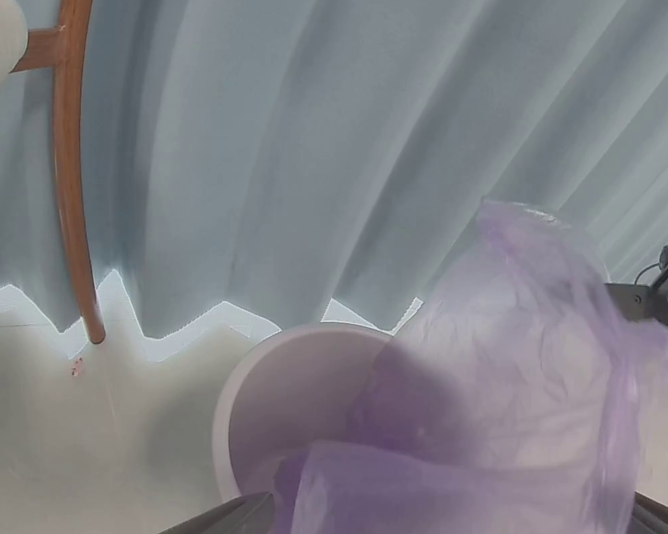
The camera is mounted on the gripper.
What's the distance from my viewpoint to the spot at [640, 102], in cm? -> I'd estimate 42.2 centimetres.
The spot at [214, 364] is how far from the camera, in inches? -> 20.3 inches or so.
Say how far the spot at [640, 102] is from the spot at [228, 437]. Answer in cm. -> Close to 72.8 centimetres.
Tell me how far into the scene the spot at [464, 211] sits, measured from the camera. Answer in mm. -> That's 497 millimetres.
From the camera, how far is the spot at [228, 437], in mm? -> Roughly 212 millimetres.
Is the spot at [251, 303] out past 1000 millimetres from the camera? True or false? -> False
